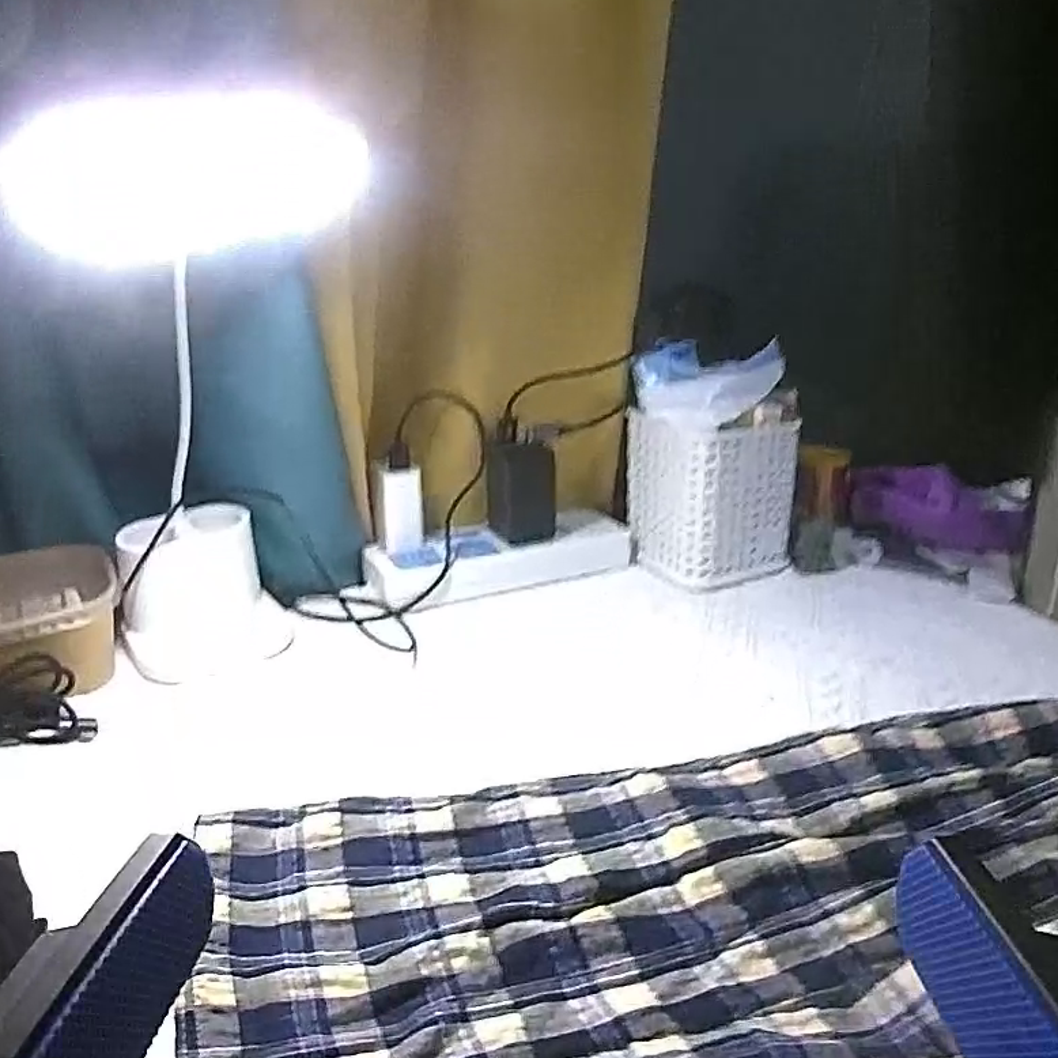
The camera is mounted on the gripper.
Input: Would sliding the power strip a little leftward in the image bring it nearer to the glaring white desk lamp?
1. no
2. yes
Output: 2
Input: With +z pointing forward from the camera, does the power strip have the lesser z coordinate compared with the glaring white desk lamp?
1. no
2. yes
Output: 1
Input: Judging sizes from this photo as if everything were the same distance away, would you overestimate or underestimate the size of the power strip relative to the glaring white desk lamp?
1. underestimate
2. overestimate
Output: 1
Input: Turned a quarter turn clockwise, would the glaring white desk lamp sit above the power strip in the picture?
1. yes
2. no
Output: 1
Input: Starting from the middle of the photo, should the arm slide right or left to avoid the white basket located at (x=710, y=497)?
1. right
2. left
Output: 2
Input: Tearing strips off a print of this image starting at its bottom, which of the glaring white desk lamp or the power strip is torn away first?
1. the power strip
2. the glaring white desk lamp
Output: 1
